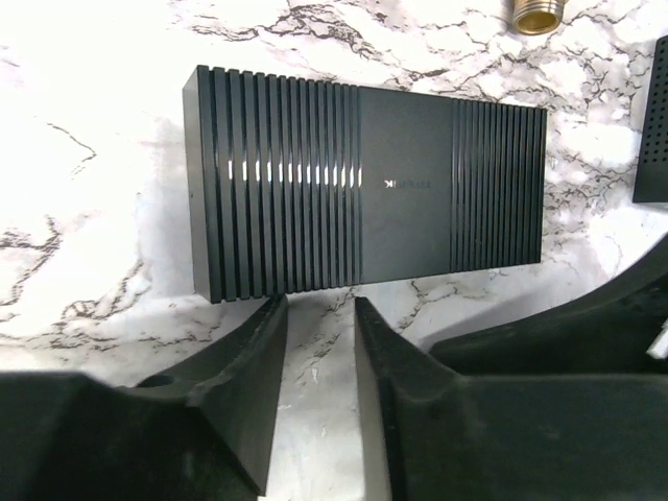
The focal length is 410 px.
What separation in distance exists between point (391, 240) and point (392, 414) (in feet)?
0.319

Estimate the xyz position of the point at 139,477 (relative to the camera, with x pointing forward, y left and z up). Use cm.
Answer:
(4.6, 2.2, -2.5)

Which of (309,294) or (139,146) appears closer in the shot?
(139,146)

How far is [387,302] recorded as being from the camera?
175mm

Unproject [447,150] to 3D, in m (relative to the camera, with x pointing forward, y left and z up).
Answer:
(0.147, -0.040, 0.038)

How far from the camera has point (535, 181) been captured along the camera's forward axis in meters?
0.170

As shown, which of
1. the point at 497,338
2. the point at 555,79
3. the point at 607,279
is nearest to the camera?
the point at 497,338

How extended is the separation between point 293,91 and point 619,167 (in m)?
0.218

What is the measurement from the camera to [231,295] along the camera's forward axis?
117 millimetres

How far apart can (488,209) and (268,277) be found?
3.61 inches

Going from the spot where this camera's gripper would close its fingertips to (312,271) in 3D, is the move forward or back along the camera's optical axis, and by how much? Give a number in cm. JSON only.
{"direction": "back", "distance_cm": 2.0}

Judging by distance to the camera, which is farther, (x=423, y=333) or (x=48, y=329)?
(x=423, y=333)

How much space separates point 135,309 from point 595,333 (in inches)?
6.80

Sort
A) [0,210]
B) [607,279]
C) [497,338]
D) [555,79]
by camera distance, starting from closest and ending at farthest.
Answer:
[0,210], [497,338], [555,79], [607,279]

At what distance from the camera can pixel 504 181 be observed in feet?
0.534

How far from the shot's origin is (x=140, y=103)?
0.126m

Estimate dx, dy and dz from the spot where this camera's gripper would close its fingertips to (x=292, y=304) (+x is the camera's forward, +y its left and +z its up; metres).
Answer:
(0.006, 0.010, 0.000)

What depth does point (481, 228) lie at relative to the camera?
15.9 centimetres

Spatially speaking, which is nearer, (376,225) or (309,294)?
(376,225)

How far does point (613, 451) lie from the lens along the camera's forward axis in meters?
0.031

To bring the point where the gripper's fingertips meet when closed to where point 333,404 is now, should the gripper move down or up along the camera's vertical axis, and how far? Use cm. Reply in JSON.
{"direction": "down", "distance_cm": 4.3}

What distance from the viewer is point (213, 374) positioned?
3.16 inches

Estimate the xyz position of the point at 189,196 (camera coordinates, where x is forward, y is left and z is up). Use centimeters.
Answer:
(13.3, 4.8, 1.9)

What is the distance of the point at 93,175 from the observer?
12.2cm

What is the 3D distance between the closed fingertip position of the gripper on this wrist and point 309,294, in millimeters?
10

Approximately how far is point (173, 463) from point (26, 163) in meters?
0.104

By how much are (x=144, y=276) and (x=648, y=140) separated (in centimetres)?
28.3
